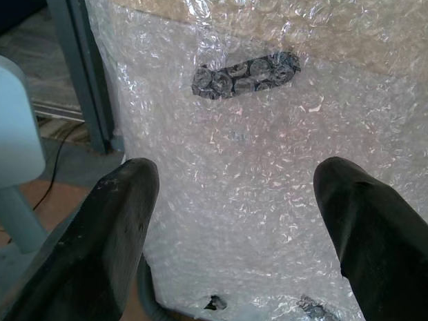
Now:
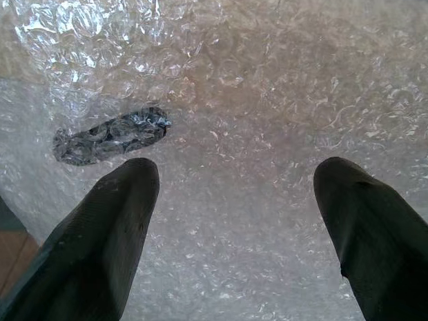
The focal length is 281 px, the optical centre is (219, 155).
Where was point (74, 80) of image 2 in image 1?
[232, 20]
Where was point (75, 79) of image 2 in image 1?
[233, 19]
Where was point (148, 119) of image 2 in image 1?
[285, 61]
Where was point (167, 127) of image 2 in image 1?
[297, 70]
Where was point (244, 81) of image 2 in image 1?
[381, 32]
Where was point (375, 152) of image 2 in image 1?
out of view
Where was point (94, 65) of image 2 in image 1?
[252, 8]
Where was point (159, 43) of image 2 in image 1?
out of view
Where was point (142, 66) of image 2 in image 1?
[293, 12]
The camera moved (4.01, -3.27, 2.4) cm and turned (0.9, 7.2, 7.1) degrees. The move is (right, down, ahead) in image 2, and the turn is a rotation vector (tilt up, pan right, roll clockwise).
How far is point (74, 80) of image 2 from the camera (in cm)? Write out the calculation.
In image 1: (232, 20)
Lens distortion: small
With the camera's turn undone = (232, 20) rotated by (-0.9, -7.2, -7.1) degrees = (180, 26)
Parallax in x = 180 - 74 = 106 px
Pixels from centre = 180 - 219 = -39 px
Depth = (focal length * move right - pixels from centre * move ahead) / parallax = (281 * 4.01 - (-39) * 2.4) / 106 = (1126.81 - (-93.6)) / 106 = 1220.41 / 106 = 11.5 cm
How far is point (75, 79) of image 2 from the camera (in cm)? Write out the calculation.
In image 1: (233, 19)
Lens distortion: small
With the camera's turn undone = (233, 19) rotated by (-0.9, -7.2, -7.1) degrees = (181, 25)
Parallax in x = 181 - 75 = 106 px
Pixels from centre = 181 - 219 = -38 px
Depth = (focal length * move right - pixels from centre * move ahead) / parallax = (281 * 4.01 - (-38) * 2.4) / 106 = (1126.81 - (-91.2)) / 106 = 1218.01 / 106 = 11.5 cm
